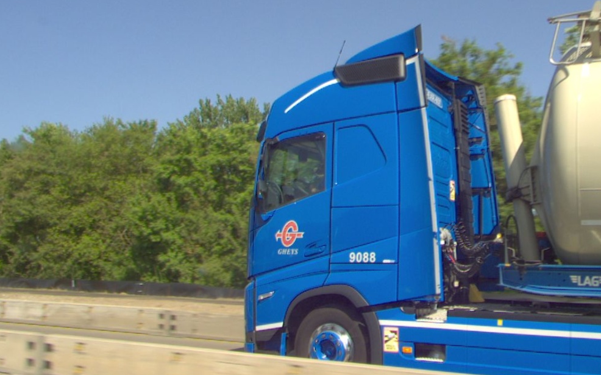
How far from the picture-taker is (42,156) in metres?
36.7

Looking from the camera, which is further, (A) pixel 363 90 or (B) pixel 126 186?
(B) pixel 126 186

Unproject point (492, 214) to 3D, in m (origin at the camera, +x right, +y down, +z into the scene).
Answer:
(2.53, 0.33, 7.61)

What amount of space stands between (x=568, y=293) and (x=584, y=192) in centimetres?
117

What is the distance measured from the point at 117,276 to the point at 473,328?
25418mm

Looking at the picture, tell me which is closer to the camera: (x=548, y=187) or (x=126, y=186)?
(x=548, y=187)

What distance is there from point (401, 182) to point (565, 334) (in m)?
2.24

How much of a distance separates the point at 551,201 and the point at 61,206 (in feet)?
94.9

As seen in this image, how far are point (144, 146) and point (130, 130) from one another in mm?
1284

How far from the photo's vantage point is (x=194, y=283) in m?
24.8

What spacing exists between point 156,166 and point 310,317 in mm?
23595

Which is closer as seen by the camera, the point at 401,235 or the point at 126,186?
the point at 401,235

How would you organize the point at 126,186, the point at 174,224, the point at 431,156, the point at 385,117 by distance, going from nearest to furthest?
the point at 431,156, the point at 385,117, the point at 174,224, the point at 126,186

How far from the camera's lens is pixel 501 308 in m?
6.64

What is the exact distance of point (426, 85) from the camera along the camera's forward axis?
632cm

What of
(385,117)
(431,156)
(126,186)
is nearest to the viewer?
(431,156)

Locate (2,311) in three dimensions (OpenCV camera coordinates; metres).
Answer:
(-6.87, 2.82, 15.00)

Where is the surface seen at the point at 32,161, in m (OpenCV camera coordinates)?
(-13.36, -1.17, 32.82)

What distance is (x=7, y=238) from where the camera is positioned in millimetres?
35611

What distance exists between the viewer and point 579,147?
6166mm

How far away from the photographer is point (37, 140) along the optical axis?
118 feet

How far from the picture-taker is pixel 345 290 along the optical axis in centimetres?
651

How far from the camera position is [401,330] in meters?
6.15
